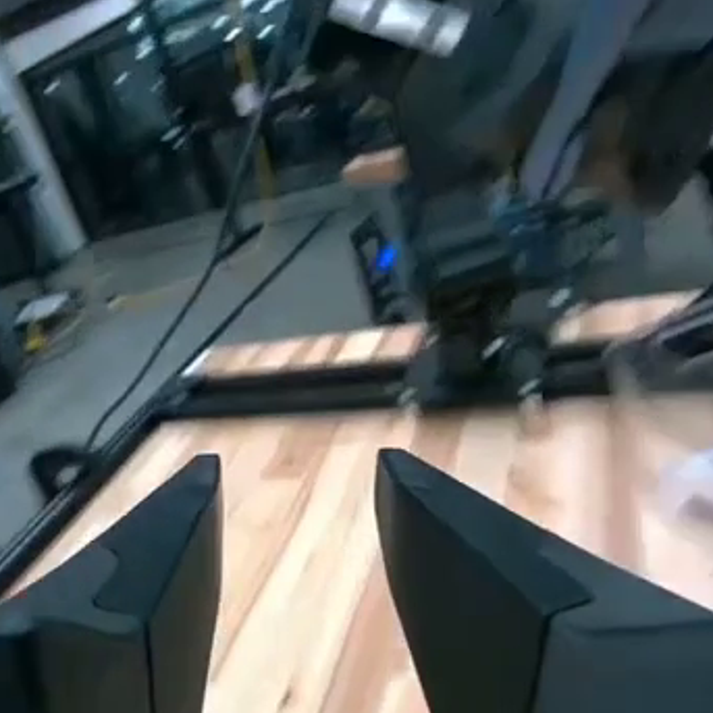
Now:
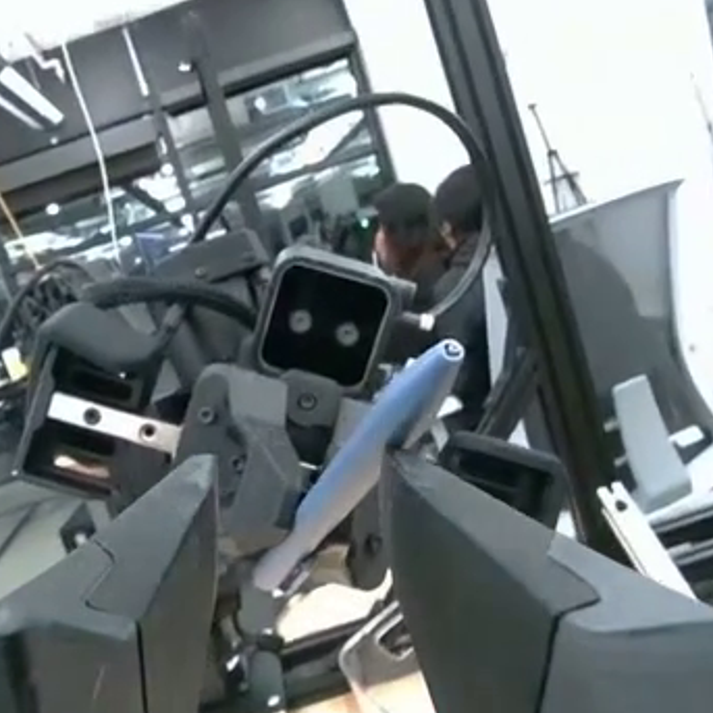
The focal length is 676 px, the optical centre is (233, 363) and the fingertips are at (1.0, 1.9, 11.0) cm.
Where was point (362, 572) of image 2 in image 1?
[655, 190]
